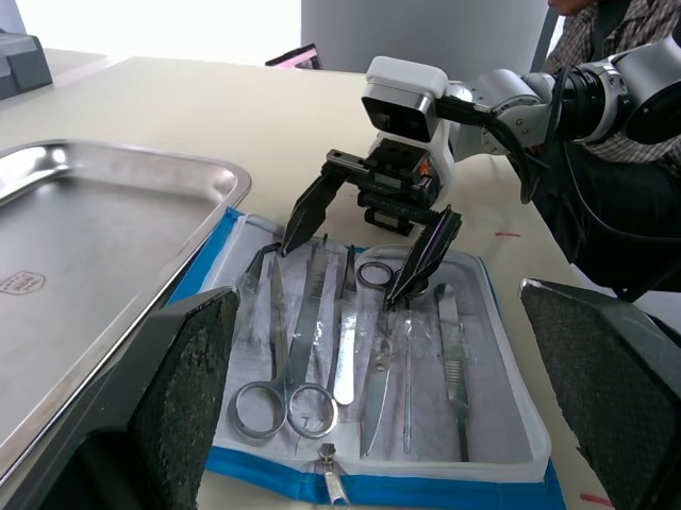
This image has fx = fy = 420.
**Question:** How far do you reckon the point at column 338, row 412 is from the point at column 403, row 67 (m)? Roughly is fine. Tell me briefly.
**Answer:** Straight line: 0.19 meters.

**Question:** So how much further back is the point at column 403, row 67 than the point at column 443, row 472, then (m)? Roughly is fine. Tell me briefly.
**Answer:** That's about 0.07 meters.

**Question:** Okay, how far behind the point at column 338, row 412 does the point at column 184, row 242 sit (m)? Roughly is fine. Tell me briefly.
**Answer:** That's about 0.11 meters.

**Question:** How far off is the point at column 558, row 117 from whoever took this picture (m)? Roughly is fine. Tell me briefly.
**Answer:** Roughly 0.32 meters from the viewpoint.

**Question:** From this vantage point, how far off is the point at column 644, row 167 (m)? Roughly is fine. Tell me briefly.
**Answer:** Depth: 0.83 meters.

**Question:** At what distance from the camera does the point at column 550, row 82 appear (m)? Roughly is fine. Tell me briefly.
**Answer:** About 0.32 meters from the camera.

